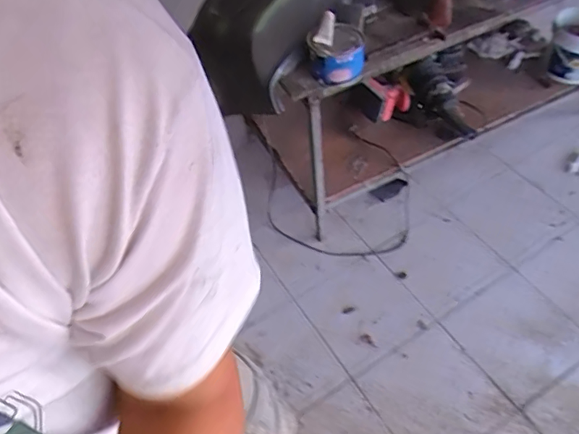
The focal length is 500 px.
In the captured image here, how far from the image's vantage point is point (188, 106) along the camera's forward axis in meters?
0.197

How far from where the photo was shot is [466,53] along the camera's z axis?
72.25 inches

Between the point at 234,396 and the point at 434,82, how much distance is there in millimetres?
1510

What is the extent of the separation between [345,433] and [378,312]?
0.344 metres

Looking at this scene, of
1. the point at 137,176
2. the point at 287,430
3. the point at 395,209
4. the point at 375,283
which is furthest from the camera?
the point at 395,209

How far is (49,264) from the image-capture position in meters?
0.192

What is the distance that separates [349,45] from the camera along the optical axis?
3.689 feet

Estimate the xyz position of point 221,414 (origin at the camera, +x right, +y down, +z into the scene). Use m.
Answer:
(-0.047, 0.136, 0.345)

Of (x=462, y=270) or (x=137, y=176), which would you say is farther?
(x=462, y=270)

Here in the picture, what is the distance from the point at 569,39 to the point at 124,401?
5.716 feet

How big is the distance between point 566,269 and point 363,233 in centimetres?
60.6

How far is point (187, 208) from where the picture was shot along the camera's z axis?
0.218m

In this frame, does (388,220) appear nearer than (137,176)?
No

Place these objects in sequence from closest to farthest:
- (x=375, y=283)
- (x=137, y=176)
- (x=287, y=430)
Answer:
(x=137, y=176) < (x=287, y=430) < (x=375, y=283)

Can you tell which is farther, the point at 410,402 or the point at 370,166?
the point at 370,166

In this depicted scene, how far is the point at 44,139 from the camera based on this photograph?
0.165 m

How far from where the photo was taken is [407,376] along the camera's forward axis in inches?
52.45

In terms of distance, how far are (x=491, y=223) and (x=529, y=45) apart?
2.529 feet

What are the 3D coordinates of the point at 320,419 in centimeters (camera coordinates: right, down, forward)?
(8.0, 51.4, 127.1)

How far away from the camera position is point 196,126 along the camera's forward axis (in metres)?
0.204

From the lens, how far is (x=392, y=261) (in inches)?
60.89

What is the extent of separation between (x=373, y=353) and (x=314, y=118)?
654mm

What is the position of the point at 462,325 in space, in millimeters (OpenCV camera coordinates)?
(483, 302, 1401)
